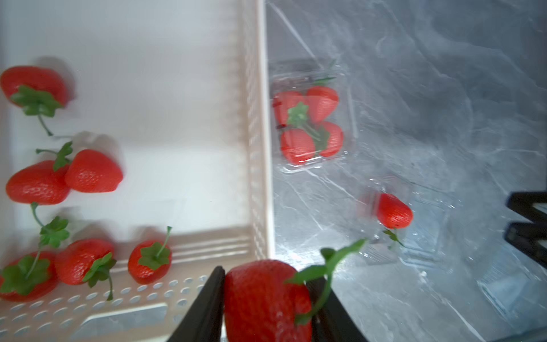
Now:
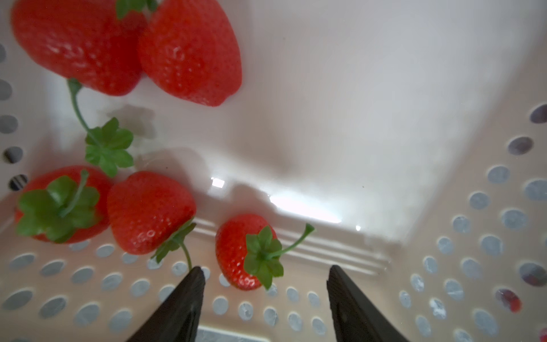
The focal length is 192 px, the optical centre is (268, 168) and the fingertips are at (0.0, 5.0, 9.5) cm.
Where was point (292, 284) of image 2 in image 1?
[190, 276]
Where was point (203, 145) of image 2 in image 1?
[113, 213]
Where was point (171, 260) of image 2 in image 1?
[103, 291]
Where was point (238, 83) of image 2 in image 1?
[121, 176]
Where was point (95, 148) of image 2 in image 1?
[46, 235]
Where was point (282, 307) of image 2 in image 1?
[179, 287]
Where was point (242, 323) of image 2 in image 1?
[148, 301]
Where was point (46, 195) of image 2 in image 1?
[17, 268]
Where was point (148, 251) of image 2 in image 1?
[81, 282]
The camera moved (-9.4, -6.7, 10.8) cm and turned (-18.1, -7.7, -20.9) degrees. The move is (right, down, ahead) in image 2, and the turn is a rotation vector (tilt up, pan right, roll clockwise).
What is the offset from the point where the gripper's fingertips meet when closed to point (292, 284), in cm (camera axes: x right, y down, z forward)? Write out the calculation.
In image 1: (190, 276)
Lens distortion: small
With the camera's turn undone = (190, 276) rotated by (18.1, 7.7, 20.9) degrees = (206, 179)
Disparity in y = 179 - 284 = -105 px
Pixels from centre = 179 - 168 = 11 px
Depth = (focal length * move down - pixels from centre * move ahead) / disparity = (192 * (-6.7) - 11 * 10.8) / (-105) = (-1286.4 - 118.8) / (-105) = -1405.2 / (-105) = 13.4 cm
Right of the camera ~ 1.7 cm
Down from the camera ~ 7.6 cm
Offset = (right, down, depth) - fingertips = (1.7, 7.6, 13.4) - (0.0, 5.0, 9.5) = (1.7, 2.6, 3.9) cm
Is that point where the fingertips would close? no
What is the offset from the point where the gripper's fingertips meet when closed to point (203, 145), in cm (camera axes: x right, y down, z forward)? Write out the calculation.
In image 1: (113, 213)
Lens distortion: small
With the camera's turn undone = (113, 213) rotated by (18.1, 7.7, 20.9) degrees = (154, 102)
Disparity in x = 154 - 203 = -49 px
Pixels from centre = 154 - 268 = -114 px
Depth = (focal length * move right - pixels from centre * move ahead) / disparity = (192 * (-9.4) - (-114) * 10.8) / (-49) = (-1804.8 - (-1231.2)) / (-49) = -573.6 / (-49) = 11.7 cm
Right of the camera = (x - centre x) * depth / focal length = (203 - 268) * 11.7 / 192 = -4.0 cm
Down from the camera = (y - centre y) * depth / focal length = (145 - 168) * 11.7 / 192 = -1.4 cm
Offset = (right, down, depth) - fingertips = (-4.0, -1.4, 11.7) - (0.0, 5.0, 9.5) = (-4.0, -6.4, 2.2) cm
Is that point where the fingertips would close? no
